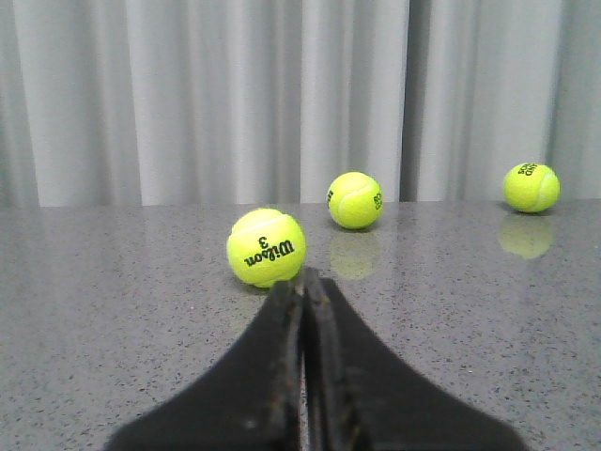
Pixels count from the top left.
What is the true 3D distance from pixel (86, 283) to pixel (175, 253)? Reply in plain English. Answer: Straight-line distance, pixel (86, 283) to pixel (175, 253): 9.4 centimetres.
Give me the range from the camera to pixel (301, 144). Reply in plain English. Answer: Along the camera's viewing axis, pixel (301, 144) is 67.2 centimetres out.
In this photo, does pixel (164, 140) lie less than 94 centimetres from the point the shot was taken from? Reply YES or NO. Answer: YES
